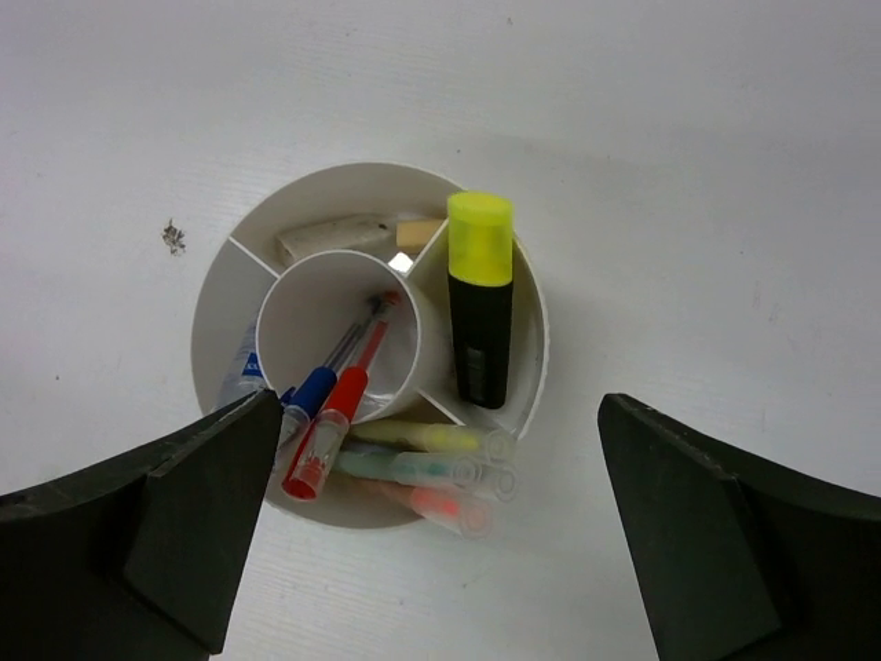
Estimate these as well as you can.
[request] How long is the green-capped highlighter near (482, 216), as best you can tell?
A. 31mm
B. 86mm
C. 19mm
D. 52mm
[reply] B
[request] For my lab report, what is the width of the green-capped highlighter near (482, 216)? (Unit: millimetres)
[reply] 24mm
